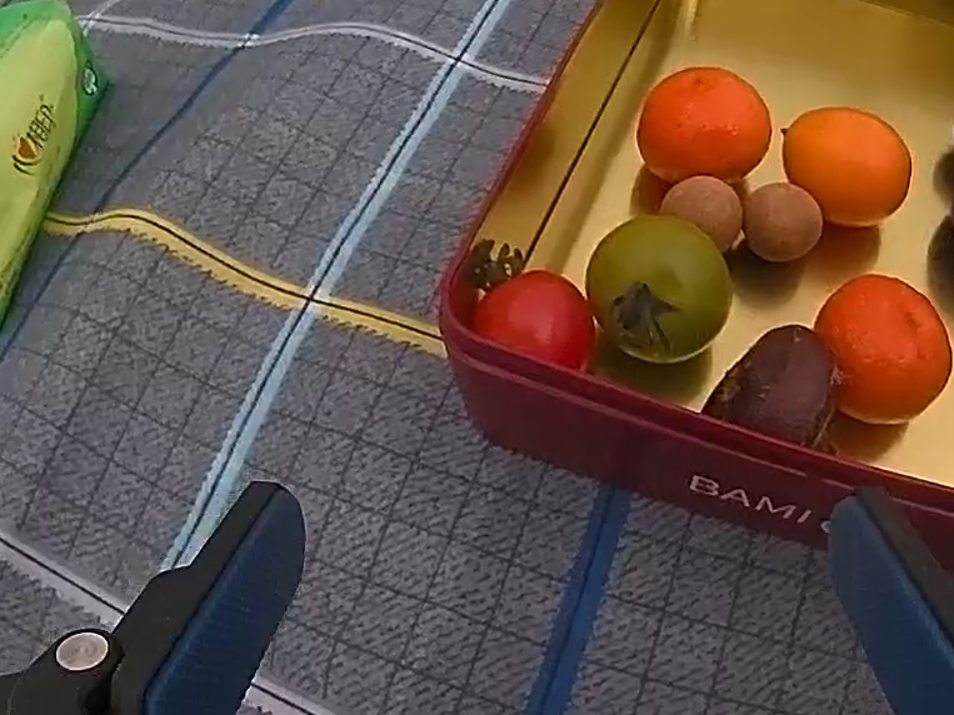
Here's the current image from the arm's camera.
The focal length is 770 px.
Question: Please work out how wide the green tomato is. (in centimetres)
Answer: That'd be about 3.5 cm.

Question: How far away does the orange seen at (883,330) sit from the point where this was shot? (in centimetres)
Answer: The orange seen at (883,330) sits about 17.5 cm away.

